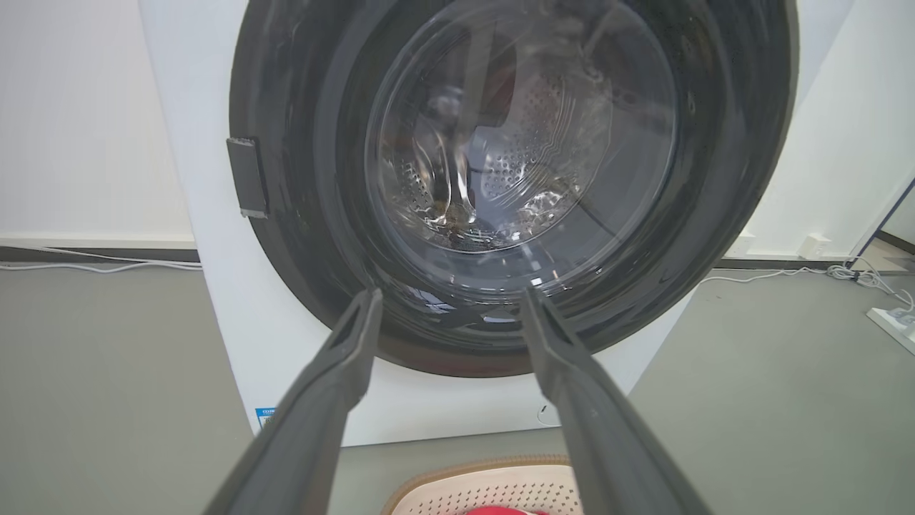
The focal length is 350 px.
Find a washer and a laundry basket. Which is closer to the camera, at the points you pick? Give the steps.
Washer: pixel (490, 149), depth ≈ 33.9 cm
Laundry basket: pixel (547, 488), depth ≈ 39.4 cm
Comparison: 33.9 < 39.4
Closer to the camera: washer
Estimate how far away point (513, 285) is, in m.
0.386
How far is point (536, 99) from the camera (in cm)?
32.1
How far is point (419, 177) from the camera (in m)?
0.335
